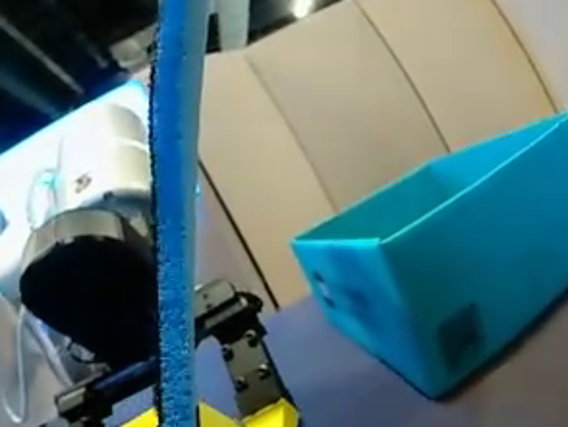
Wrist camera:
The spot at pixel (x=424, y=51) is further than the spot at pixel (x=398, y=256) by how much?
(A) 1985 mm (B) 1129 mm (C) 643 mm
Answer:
A
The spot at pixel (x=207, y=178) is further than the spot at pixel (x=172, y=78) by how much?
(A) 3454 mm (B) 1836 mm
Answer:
B
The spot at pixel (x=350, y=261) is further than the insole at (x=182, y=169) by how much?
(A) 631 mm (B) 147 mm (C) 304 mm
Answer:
C
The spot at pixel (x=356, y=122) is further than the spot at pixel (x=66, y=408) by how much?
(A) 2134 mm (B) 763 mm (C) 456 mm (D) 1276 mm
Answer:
A
